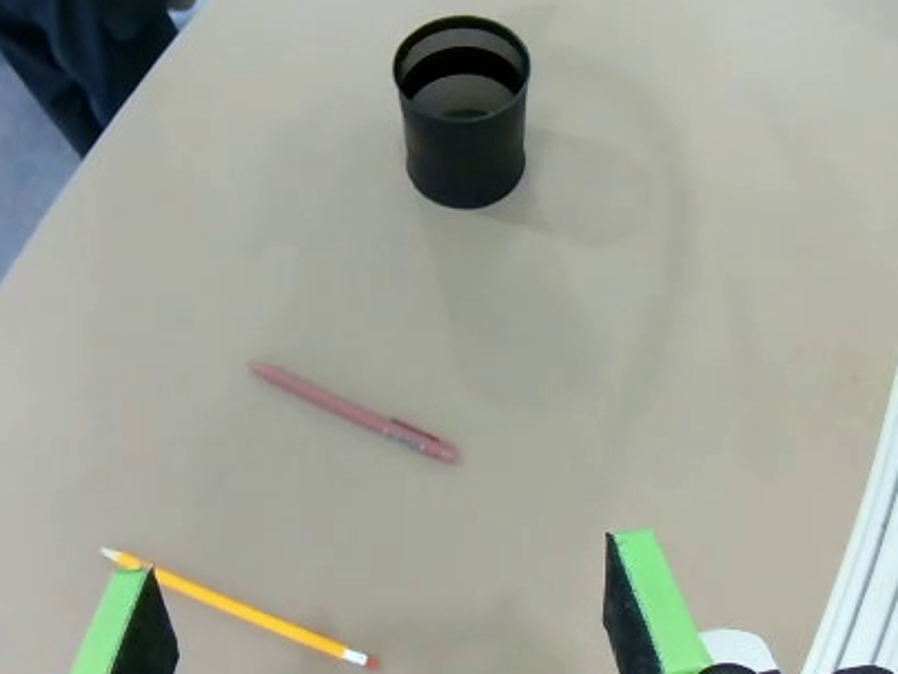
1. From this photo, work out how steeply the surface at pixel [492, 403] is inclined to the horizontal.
Approximately 0 deg
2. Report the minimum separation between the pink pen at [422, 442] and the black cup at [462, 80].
Approximately 14.2 centimeters
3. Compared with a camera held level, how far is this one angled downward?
Approximately 68 deg
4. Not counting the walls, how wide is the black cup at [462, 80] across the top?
Approximately 7.7 centimeters
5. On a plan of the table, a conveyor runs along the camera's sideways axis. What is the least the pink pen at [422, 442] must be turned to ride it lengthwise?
Approximately 26 deg
